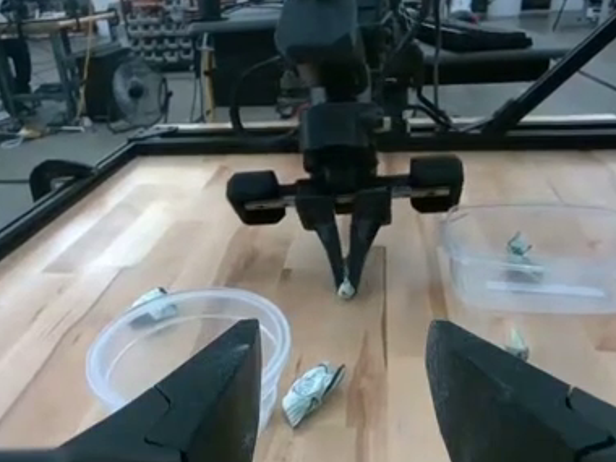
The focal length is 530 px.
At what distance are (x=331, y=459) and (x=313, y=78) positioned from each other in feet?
0.825

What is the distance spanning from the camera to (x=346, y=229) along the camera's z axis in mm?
473

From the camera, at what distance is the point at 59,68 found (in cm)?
342.3

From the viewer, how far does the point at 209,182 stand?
0.607 m

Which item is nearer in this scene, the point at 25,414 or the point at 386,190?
the point at 25,414

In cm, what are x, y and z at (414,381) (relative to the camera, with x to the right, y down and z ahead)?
(6.4, 9.1, 31.4)

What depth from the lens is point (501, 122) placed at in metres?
0.676

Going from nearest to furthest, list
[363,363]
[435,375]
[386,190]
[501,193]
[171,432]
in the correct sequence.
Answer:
1. [171,432]
2. [435,375]
3. [363,363]
4. [386,190]
5. [501,193]

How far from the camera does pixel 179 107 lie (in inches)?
134.07

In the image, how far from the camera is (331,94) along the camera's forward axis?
15.19 inches

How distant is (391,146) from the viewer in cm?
69.7

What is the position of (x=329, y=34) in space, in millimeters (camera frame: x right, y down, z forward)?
(14, -130, 354)

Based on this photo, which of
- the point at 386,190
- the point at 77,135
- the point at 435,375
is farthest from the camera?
the point at 77,135

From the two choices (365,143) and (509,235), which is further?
(509,235)

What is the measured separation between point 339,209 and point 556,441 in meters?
0.351

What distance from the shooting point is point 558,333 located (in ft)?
1.129

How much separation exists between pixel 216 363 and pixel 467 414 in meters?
0.042

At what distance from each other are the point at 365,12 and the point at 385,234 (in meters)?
0.187

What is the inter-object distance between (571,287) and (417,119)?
0.394m

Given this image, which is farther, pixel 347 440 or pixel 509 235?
pixel 509 235

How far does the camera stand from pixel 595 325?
349mm

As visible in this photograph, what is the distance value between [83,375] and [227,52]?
0.916m

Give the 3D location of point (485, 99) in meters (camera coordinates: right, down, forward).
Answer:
(0.268, -0.198, 0.805)
